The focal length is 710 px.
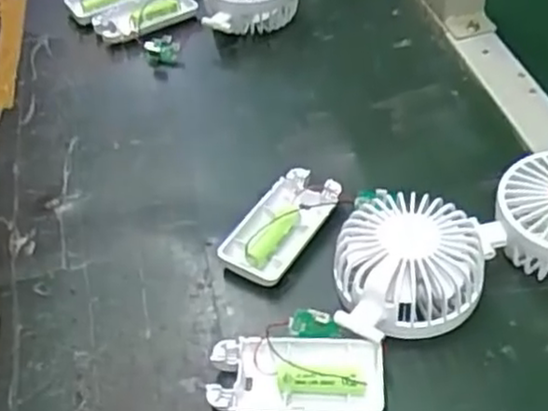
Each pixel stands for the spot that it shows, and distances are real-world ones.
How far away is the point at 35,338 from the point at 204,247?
11.9 centimetres

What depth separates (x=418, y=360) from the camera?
0.408 metres

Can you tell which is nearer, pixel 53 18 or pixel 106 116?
pixel 106 116

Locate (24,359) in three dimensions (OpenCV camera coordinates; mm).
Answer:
(-148, 92, 427)

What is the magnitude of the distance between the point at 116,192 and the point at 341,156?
6.59 inches

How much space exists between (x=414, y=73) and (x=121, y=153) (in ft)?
0.822

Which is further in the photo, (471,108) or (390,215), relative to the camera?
(471,108)

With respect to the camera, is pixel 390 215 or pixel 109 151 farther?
pixel 109 151

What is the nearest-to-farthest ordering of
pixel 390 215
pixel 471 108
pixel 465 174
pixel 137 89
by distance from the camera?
1. pixel 390 215
2. pixel 465 174
3. pixel 471 108
4. pixel 137 89

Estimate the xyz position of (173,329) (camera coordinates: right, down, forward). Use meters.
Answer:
(-0.061, 0.075, 0.433)

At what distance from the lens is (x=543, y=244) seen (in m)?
0.411

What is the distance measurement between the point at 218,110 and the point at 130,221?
0.136 meters

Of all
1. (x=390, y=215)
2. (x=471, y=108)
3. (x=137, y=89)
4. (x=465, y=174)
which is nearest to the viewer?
(x=390, y=215)

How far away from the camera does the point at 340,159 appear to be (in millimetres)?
529

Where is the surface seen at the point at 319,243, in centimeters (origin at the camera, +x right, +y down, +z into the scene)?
(3.0, 2.5, 46.8)

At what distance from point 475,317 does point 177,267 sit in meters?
0.191

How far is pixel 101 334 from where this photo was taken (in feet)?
1.419

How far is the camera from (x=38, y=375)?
1.371 feet

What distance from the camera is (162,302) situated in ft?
1.465

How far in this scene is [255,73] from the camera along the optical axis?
24.10 inches

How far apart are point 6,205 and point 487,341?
13.23 inches

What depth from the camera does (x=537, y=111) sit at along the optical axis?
1.830 ft

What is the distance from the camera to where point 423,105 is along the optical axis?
569mm
